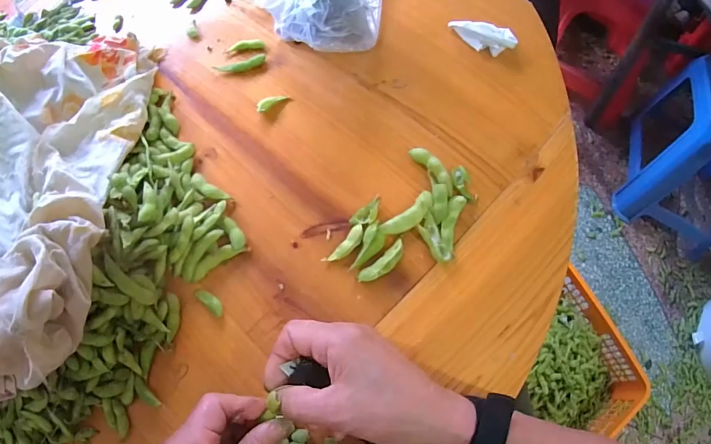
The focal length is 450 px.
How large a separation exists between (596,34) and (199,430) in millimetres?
1743

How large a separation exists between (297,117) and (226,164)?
8.0 centimetres

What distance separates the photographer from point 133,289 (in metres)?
0.320

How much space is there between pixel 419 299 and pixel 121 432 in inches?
10.83

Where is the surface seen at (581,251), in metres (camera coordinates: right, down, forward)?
(0.635, 0.060, 1.140)

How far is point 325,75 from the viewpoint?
0.435 m

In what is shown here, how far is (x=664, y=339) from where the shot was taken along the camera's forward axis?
42.07 inches

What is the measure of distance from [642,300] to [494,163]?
1.038 metres

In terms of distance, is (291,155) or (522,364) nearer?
(522,364)

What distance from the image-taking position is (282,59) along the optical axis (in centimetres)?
44.3

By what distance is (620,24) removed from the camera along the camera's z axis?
1.050 meters

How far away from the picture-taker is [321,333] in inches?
10.87

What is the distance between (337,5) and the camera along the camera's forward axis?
38.8cm

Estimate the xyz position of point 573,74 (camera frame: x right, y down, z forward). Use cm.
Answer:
(76.7, -52.9, 136.9)

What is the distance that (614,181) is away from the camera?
1.210 meters

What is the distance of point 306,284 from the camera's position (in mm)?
358

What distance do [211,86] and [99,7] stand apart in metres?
0.293

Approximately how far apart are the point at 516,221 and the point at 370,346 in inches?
7.20

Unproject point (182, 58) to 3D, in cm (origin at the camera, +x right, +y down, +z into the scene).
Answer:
(-18.5, -19.1, 45.5)
